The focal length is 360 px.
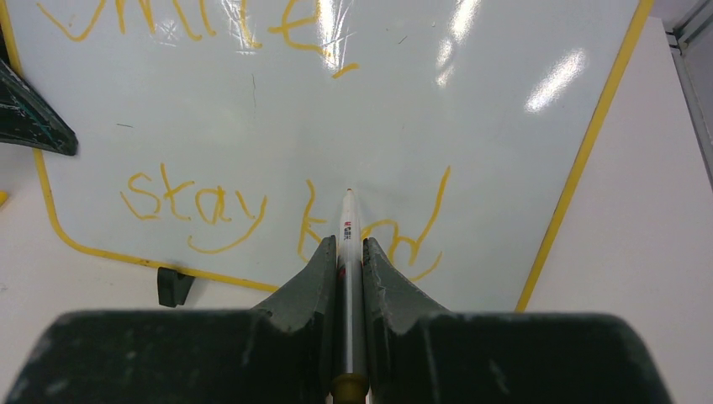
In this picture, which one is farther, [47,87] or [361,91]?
[47,87]

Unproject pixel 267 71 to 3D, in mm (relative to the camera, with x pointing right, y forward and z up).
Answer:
(-51, 211, 76)

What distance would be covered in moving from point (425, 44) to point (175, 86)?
151mm

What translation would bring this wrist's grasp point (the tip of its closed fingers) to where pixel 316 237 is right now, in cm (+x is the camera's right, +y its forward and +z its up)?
(-2.5, 10.2, -0.7)

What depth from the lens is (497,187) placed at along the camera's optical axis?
22.1 centimetres

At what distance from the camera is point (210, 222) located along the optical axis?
0.259m

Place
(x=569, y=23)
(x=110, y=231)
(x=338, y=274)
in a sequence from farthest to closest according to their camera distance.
(x=110, y=231) → (x=569, y=23) → (x=338, y=274)

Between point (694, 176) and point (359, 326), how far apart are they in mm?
477

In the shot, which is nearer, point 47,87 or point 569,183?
point 569,183

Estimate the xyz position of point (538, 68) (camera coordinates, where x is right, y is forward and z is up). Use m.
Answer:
(0.097, 0.191, 0.071)

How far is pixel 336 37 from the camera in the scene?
19.6 centimetres

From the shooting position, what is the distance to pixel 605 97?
7.60 inches

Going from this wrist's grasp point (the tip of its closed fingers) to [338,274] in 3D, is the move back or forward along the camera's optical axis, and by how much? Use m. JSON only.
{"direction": "back", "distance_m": 0.028}

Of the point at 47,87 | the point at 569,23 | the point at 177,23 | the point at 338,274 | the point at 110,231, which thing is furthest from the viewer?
the point at 110,231

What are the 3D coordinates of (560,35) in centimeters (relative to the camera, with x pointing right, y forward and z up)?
(10.5, 18.3, 8.5)

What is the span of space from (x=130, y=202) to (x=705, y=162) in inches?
23.82

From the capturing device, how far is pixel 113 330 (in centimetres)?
3.4

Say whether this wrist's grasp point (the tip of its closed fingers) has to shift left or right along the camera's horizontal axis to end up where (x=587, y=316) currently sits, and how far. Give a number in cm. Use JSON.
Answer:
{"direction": "right", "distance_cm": 2.4}

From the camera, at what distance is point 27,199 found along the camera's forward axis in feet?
1.036

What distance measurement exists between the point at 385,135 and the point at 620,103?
0.385 m

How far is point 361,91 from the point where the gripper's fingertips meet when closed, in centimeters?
10.0

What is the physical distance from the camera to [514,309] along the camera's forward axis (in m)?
0.254

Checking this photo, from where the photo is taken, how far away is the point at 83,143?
0.816 ft

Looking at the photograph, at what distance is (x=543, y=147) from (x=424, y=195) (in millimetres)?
73

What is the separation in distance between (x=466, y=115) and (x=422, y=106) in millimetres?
25

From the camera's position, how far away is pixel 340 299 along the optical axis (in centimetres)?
10.7
